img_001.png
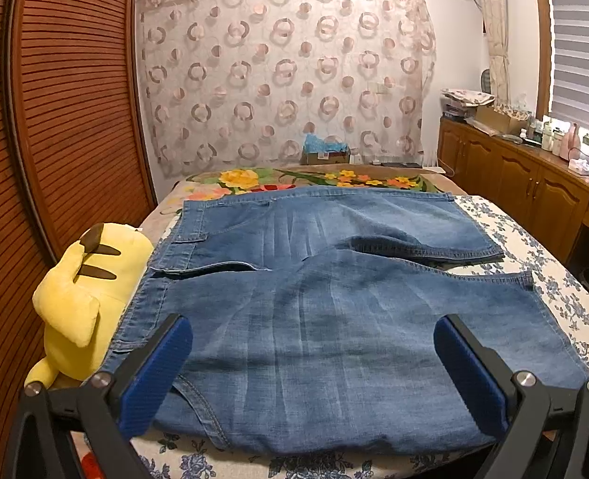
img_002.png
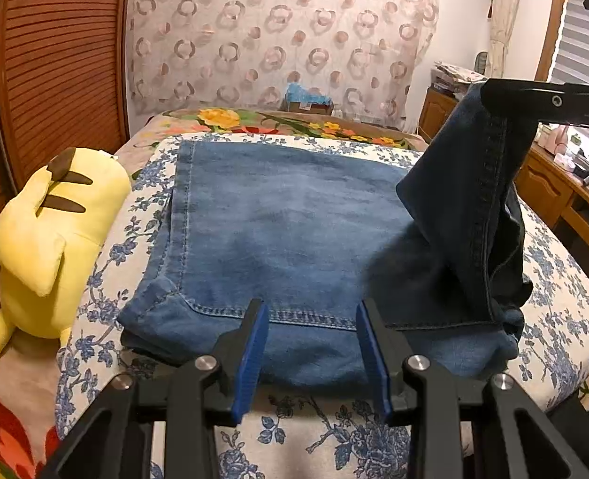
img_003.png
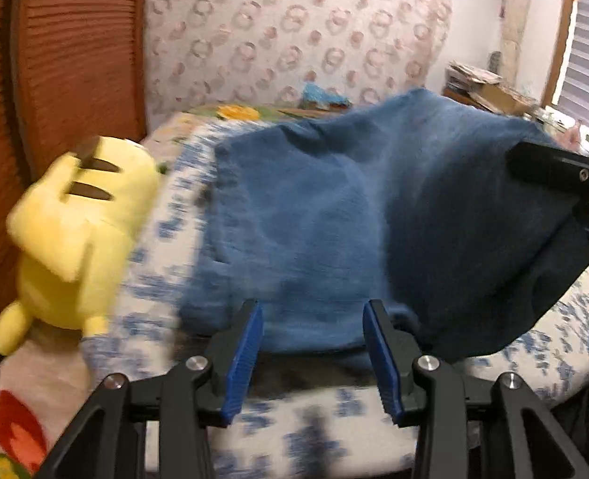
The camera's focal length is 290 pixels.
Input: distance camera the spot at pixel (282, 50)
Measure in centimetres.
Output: 171.1
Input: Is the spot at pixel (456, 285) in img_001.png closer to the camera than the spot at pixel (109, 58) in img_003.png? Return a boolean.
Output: true
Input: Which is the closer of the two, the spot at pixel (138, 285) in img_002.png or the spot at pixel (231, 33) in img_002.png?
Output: spot at pixel (138, 285) in img_002.png
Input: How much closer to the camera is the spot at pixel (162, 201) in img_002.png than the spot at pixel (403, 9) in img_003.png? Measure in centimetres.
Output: 119.1
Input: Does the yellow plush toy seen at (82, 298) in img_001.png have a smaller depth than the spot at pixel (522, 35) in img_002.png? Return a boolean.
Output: true
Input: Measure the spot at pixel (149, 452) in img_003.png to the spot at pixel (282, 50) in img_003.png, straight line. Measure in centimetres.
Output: 215.2
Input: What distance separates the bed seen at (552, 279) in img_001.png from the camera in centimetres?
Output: 30.7
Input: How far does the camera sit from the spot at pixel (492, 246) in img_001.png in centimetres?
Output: 39.1
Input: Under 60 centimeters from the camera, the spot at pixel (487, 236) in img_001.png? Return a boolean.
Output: true
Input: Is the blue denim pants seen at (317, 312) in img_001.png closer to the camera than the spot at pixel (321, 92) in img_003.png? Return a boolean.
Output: true
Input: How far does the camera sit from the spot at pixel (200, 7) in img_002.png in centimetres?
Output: 139.6
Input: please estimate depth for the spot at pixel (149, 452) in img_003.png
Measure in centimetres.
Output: 10.8
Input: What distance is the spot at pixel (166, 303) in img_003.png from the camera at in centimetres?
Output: 18.4
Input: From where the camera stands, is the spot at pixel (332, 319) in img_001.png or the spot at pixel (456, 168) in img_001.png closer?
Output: spot at pixel (332, 319) in img_001.png
